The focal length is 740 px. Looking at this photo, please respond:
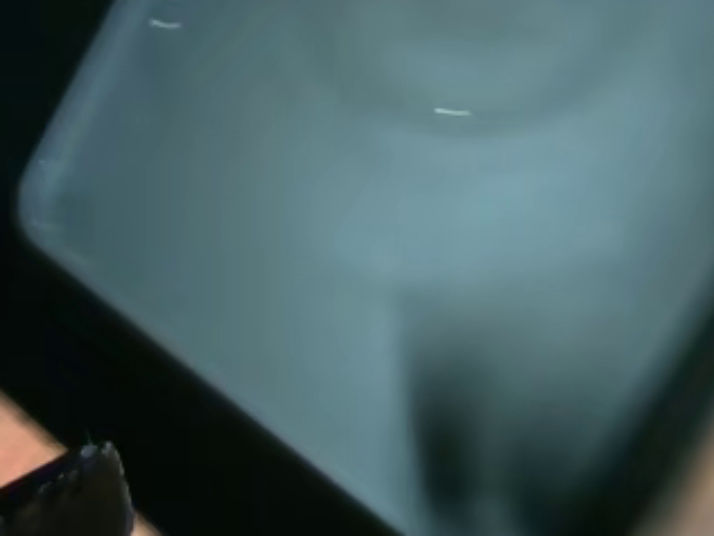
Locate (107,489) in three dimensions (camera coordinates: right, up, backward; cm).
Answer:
(-3.0, -2.7, -9.9)

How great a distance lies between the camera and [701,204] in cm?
14.6

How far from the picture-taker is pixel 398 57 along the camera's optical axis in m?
0.175

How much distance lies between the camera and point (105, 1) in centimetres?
20.4

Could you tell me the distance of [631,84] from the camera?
0.498 feet

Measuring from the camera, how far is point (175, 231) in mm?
203

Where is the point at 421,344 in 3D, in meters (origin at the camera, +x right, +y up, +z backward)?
(0.016, -0.018, -0.174)

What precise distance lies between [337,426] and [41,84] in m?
0.119

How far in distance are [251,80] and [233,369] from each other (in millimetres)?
74

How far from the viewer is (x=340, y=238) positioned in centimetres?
18.3

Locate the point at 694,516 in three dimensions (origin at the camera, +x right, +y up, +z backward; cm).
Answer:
(7.1, -5.3, -14.9)

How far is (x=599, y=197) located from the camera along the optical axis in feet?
0.510

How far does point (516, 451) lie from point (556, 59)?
0.089 metres

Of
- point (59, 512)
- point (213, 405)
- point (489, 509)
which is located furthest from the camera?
point (213, 405)

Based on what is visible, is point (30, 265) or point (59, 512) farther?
point (30, 265)

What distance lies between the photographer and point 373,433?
0.180m

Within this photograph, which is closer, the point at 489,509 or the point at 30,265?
the point at 489,509

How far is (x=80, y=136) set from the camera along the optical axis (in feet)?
0.705

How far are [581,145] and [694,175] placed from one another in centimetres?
2.5

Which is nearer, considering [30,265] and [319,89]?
[319,89]

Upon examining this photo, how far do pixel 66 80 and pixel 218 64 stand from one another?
44mm

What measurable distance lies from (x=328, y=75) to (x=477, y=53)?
3.9cm

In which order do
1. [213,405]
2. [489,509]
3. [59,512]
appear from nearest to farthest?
[59,512], [489,509], [213,405]
